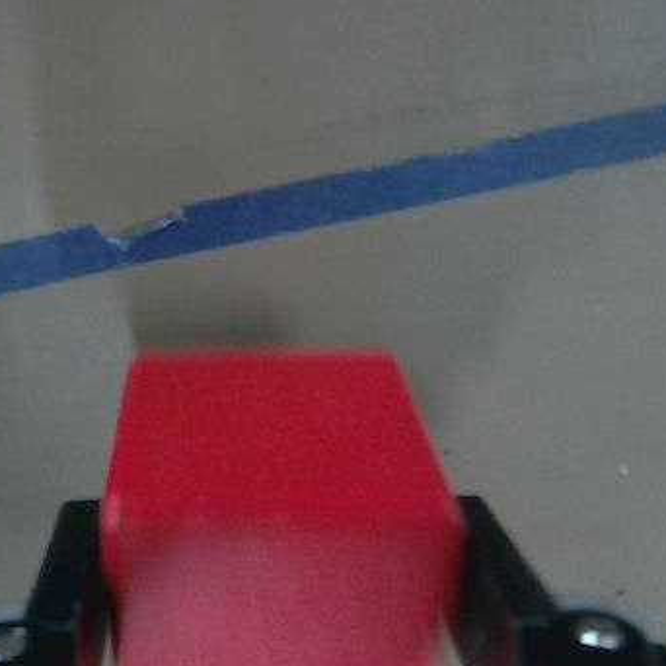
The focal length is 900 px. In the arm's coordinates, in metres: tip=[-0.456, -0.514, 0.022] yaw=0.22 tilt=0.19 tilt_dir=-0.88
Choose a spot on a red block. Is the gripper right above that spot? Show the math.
Red block: pixel (283, 530)
Going straight down, the gripper lands at: (270, 545)
Gap right in the picture ~ -0.002 m
Gap up in the picture ~ 0.021 m
Picture right, in the arm's axes = (cos(yaw), sin(yaw)) = (cos(0.22), sin(0.22)) = (0.976, 0.218)
Picture up, in the arm's axes = (-sin(yaw), cos(yaw)) = (-0.218, 0.976)
Move = gap right * picture right + gap up * picture up = -0.002 * (0.976, 0.218) + 0.021 * (-0.218, 0.976) = (-0.007, 0.020) m
Target = tip + move = (-0.456, -0.514) + (-0.007, 0.020) = (-0.463, -0.494) m
Length of the move = sqrt((-0.007)**2 + 0.020**2) = 0.021 m
Lined up (within 0.02 m)? 0.021 >= 0.02, so no
